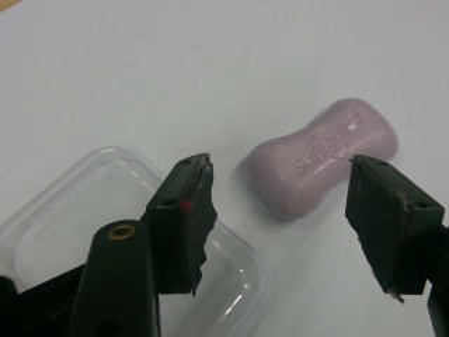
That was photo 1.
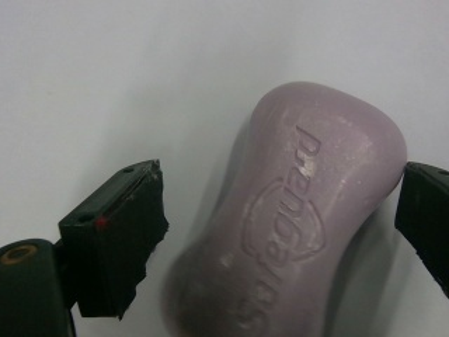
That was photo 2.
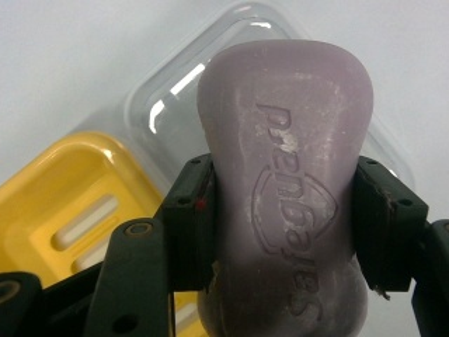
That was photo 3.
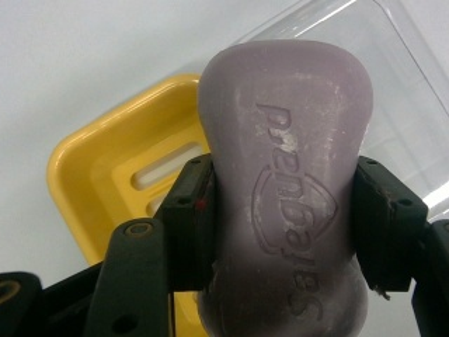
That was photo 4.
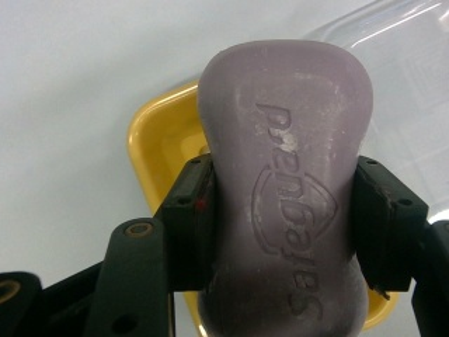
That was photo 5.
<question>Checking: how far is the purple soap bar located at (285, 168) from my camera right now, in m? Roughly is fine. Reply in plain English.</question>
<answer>0.07 meters.</answer>
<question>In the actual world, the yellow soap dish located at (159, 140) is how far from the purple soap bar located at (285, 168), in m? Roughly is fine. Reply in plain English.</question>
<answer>They're about 0.09 meters apart.</answer>
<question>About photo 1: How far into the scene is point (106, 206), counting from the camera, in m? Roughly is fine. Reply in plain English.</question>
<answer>Roughly 0.19 meters.</answer>
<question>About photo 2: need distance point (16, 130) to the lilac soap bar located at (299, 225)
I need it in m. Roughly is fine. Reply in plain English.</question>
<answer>About 0.13 meters apart.</answer>
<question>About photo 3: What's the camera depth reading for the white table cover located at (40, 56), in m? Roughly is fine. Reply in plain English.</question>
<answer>I'd say 0.17 meters.</answer>
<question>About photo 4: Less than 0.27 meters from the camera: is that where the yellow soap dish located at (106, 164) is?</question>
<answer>yes</answer>
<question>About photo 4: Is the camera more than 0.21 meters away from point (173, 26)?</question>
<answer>no</answer>
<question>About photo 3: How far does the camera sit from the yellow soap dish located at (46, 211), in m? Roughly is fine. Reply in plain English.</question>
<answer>0.16 meters from the camera.</answer>
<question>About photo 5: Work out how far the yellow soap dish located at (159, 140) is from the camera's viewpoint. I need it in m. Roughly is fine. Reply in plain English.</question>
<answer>It's 0.15 meters away.</answer>
